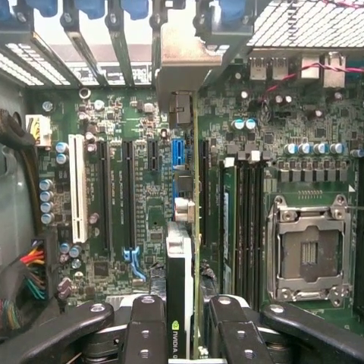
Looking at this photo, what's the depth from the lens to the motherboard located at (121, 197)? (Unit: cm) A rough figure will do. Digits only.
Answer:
25
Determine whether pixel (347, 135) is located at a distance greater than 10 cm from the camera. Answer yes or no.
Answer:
Yes
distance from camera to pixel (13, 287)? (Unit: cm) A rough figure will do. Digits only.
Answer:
18
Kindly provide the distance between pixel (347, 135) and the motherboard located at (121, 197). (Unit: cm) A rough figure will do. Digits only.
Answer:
20
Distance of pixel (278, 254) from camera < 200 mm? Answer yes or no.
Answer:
No
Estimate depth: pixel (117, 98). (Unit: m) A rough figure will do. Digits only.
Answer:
0.24
